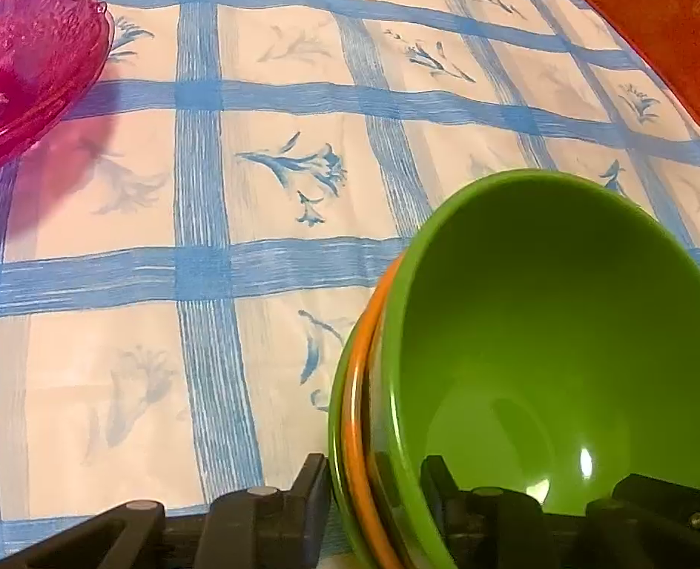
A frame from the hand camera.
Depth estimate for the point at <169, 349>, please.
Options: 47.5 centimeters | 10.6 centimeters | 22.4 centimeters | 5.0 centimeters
22.4 centimeters

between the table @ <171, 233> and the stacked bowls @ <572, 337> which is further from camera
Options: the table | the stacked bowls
the table

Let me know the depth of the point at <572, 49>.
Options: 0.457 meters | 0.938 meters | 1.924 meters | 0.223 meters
0.457 meters

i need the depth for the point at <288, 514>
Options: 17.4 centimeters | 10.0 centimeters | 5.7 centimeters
10.0 centimeters

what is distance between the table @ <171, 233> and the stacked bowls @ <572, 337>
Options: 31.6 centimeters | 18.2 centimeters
18.2 centimeters

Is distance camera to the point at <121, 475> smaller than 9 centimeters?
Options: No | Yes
No

